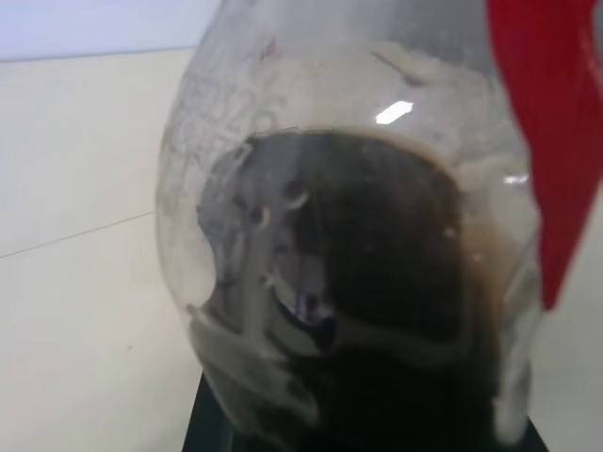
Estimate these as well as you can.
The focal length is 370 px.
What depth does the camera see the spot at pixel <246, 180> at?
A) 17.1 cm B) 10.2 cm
A) 17.1 cm
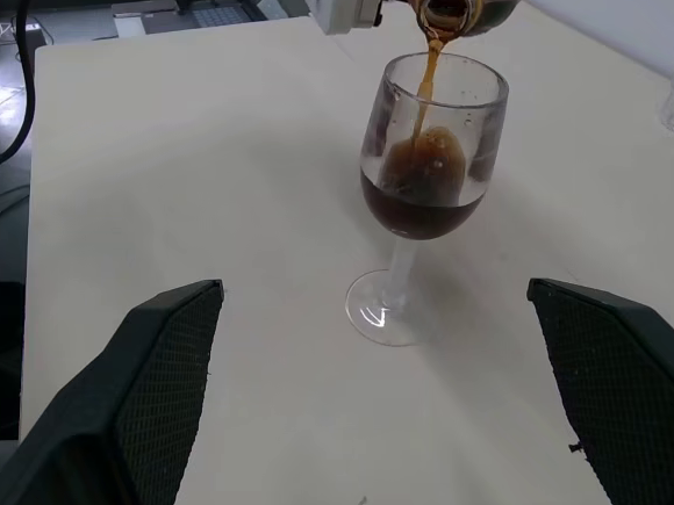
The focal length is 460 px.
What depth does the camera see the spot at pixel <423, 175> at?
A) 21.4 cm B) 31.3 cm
A) 21.4 cm
